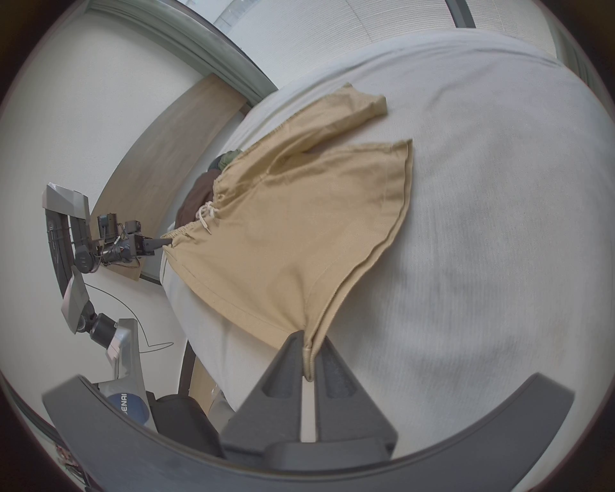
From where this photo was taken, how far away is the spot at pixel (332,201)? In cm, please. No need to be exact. Close to 18 cm.
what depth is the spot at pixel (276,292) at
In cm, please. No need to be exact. Maybe 16 cm.
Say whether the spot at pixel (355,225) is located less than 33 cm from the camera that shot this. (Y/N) Y.
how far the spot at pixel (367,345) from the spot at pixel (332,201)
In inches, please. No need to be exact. Just about 6 in.
